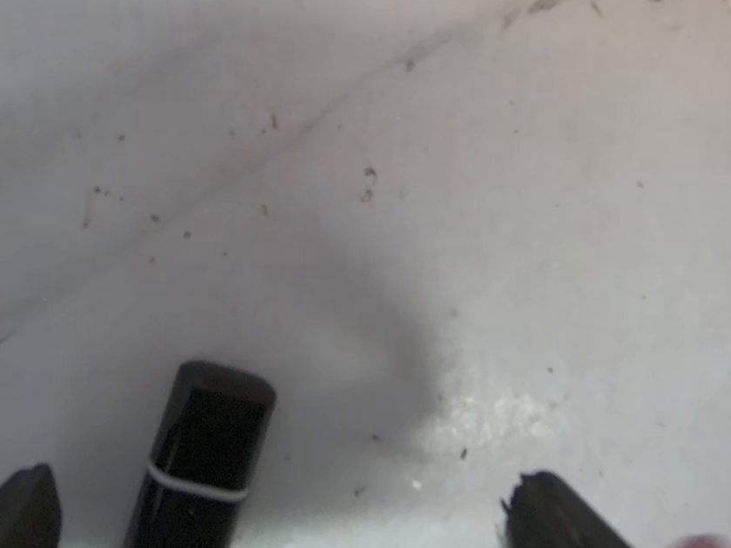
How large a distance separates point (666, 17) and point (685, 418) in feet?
0.250

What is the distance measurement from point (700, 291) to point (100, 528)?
0.402ft

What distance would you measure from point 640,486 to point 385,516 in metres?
0.054

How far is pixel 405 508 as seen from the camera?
0.124 m

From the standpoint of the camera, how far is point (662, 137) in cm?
11.8

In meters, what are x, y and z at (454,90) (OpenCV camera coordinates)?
(0.016, -0.031, 0.105)

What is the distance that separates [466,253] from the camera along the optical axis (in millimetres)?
113

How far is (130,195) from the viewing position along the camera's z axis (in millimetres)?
94

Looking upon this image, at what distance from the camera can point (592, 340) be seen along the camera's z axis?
0.412ft

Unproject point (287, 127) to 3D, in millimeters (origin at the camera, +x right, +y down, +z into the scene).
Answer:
(-14, -24, 98)

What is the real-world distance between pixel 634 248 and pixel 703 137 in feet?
0.079

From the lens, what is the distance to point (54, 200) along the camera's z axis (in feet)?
0.298

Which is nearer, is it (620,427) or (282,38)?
(282,38)

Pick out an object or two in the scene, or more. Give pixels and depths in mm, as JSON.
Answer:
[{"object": "black usb flash drive", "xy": [184, 528], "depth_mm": 103}]

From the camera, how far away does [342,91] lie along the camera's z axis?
99mm

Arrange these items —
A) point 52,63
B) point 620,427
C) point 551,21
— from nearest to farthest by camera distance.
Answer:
1. point 52,63
2. point 551,21
3. point 620,427

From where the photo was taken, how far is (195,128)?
0.094 meters

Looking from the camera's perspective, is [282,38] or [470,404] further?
[470,404]
